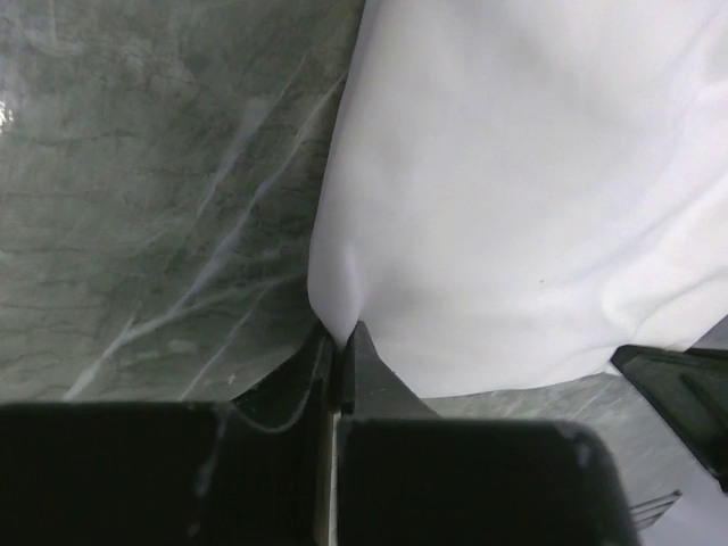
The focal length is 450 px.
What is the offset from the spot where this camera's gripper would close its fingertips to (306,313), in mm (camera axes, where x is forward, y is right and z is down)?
(2, -13, -5)

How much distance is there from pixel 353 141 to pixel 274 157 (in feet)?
0.071

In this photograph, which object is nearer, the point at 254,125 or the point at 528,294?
the point at 254,125

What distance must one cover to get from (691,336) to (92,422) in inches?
11.79

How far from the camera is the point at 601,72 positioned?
135 millimetres

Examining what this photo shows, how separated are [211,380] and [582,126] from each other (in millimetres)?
149

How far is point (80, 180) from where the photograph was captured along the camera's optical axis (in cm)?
10.0

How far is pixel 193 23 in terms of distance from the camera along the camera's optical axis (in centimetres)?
9.4

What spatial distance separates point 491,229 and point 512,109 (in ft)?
0.132

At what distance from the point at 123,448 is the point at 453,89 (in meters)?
0.118

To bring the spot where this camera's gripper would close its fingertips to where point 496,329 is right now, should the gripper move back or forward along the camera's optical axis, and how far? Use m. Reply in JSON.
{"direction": "forward", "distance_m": 0.033}

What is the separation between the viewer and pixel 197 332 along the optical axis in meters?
0.137

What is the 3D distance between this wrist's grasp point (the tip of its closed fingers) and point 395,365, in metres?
0.036

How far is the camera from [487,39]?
11.8 centimetres

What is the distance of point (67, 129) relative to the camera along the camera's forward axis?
0.094m

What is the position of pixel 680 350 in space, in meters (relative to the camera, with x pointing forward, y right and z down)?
(0.252, 0.182, 0.043)

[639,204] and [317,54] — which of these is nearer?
[317,54]

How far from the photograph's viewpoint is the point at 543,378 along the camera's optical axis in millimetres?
229

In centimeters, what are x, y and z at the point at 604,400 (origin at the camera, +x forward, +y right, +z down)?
(31.8, 17.4, 9.0)

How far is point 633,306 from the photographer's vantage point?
0.218 metres

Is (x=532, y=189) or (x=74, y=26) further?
(x=532, y=189)

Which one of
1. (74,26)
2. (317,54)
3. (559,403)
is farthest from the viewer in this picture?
(559,403)

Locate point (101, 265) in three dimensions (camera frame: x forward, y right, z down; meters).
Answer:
(0.113, -0.067, -0.003)

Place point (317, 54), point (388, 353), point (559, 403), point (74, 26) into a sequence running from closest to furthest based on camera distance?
1. point (74, 26)
2. point (317, 54)
3. point (388, 353)
4. point (559, 403)

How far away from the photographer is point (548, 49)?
12.4cm

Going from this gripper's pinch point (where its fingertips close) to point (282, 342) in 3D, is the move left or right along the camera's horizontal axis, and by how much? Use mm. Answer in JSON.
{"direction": "left", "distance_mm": 22}

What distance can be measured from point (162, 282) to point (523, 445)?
113mm
